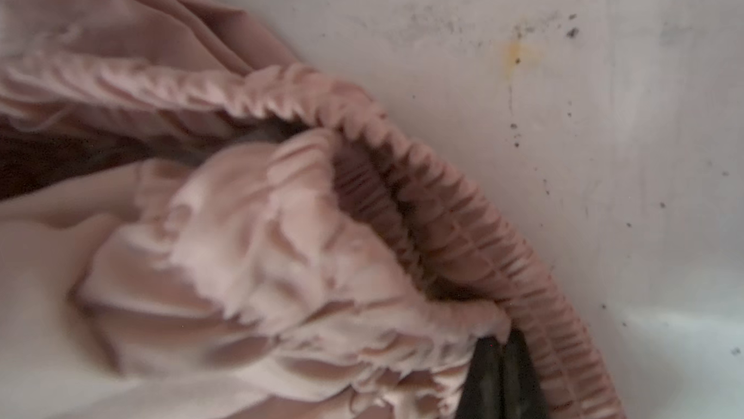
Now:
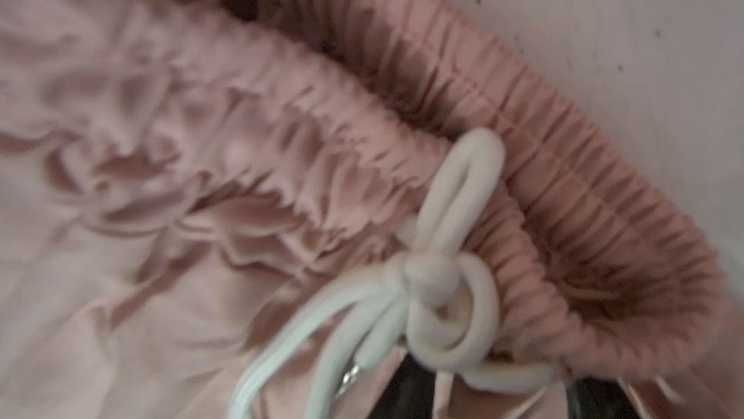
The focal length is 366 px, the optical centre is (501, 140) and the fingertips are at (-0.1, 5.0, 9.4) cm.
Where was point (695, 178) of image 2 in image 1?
[678, 325]
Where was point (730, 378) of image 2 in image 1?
out of view
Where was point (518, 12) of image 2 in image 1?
[549, 162]
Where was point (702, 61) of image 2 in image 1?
[695, 234]
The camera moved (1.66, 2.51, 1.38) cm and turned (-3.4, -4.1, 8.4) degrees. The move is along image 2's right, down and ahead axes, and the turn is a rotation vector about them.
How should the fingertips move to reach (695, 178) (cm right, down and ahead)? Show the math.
In image 1: (678, 325)
Lens distortion: small, but non-square pixels can throw off triangulation
Depth by eye ≈ 8.5 cm
Right of the camera = (x - centre x) * depth / focal length = (695 - 501) * 8.5 / 366 = 4.5 cm
Down from the camera = (y - centre y) * depth / focal length = (178 - 140) * 8.5 / 366 = 0.9 cm
From the fingertips = (right, down, depth) - fingertips = (4.5, 0.9, 8.5) - (-0.1, 5.0, 9.4) = (4.6, -4.1, -0.9) cm
Between the fingers? no
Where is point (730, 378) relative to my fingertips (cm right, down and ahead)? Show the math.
In image 1: out of view, so can't triangulate
Depth by eye ≈ 9.2 cm
Right of the camera ≈ 5.7 cm
Down from the camera ≈ 5.5 cm
From the fingertips = (right, down, depth) - fingertips = (5.7, 5.5, 9.2) - (-0.1, 5.0, 9.4) = (5.8, 0.5, -0.2) cm
Between the fingers? no
